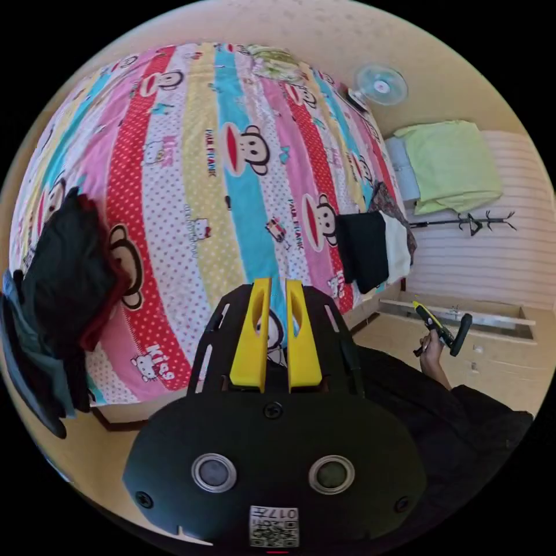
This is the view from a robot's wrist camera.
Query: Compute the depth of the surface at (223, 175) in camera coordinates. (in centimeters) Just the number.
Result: 38.7
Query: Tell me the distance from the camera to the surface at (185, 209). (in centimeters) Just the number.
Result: 34.7
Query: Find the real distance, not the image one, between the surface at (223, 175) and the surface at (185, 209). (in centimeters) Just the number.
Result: 14.8
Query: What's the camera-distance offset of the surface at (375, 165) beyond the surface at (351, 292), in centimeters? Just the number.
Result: 10.0
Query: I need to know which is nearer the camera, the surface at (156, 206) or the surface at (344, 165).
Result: surface at (156, 206)
